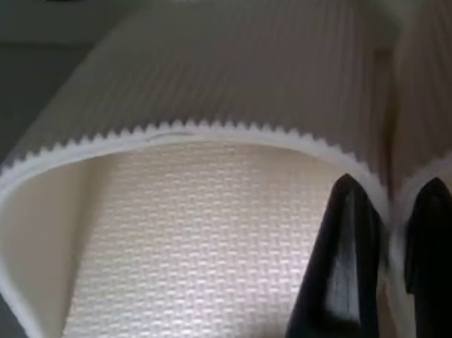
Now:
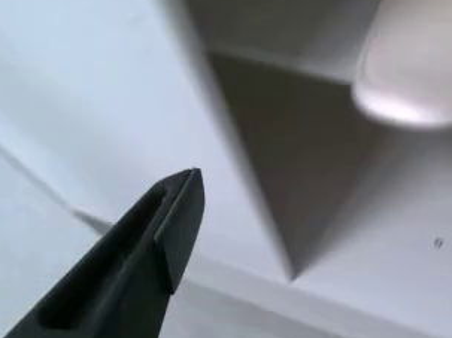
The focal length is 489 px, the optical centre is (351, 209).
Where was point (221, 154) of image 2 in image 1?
out of view
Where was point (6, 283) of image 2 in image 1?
out of view
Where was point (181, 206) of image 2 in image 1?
on the gripper
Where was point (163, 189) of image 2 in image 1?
on the gripper
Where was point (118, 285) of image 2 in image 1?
on the gripper
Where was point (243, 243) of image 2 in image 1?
out of view
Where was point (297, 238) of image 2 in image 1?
out of view
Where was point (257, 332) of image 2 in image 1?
out of view
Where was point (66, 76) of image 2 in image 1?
out of view
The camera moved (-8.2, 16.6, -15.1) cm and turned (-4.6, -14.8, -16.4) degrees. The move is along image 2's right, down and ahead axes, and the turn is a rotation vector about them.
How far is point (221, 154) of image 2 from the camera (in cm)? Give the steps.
In image 1: out of view, so can't triangulate
Depth by eye ≈ 28.1 cm
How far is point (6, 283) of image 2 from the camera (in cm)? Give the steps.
In image 1: out of view, so can't triangulate
Depth by eye ≈ 63.7 cm
